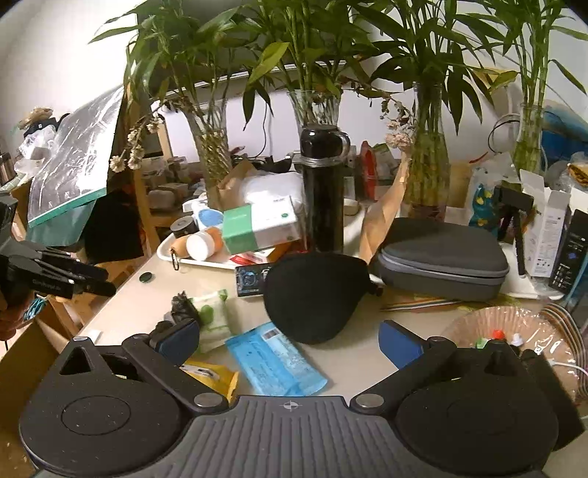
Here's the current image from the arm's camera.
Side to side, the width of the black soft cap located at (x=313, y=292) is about 11 cm.
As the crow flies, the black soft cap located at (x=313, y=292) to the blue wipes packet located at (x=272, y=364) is 10 cm.
